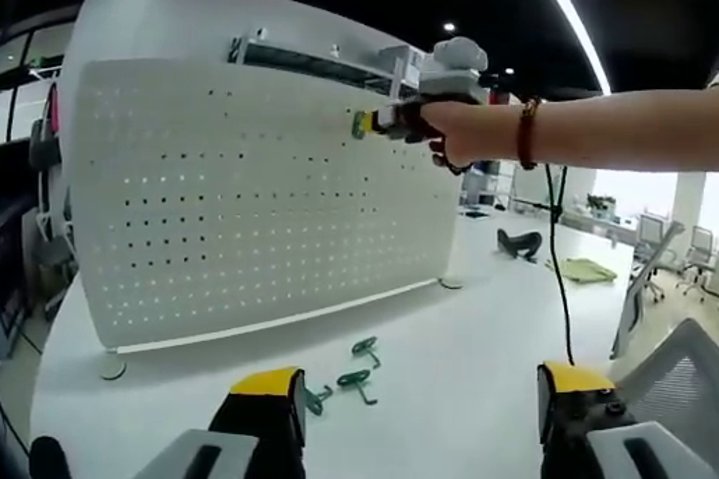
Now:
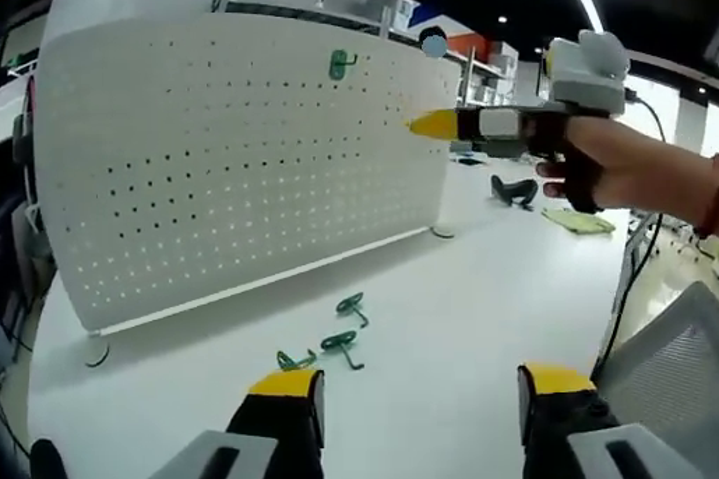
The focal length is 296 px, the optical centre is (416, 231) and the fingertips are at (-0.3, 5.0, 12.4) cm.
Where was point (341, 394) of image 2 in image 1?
[353, 426]
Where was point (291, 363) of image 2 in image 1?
[309, 396]
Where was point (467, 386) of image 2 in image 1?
[475, 421]
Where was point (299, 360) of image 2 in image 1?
[317, 393]
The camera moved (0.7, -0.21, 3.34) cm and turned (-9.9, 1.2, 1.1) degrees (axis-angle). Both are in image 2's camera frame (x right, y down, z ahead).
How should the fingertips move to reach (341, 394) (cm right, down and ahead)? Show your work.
Same point in image 1: (353, 426)
Lens distortion: too large to triangulate
Estimated depth: about 25.5 cm
Right of the camera: about -7.4 cm
Down from the camera: about 16.1 cm
From the fingertips = (right, down, depth) - fingertips = (-7.4, 16.1, 25.5) - (-0.3, 5.0, 12.4) = (-7.1, 11.1, 13.1) cm
Between the fingers? no
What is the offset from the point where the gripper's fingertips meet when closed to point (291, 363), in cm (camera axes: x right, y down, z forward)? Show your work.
Same point in image 1: (309, 396)
Lens distortion: too large to triangulate
Estimated depth: about 25.8 cm
Right of the camera: about -12.6 cm
Down from the camera: about 13.3 cm
From the fingertips = (right, down, depth) - fingertips = (-12.6, 13.3, 25.8) - (-0.3, 5.0, 12.4) = (-12.3, 8.3, 13.4) cm
Between the fingers? no
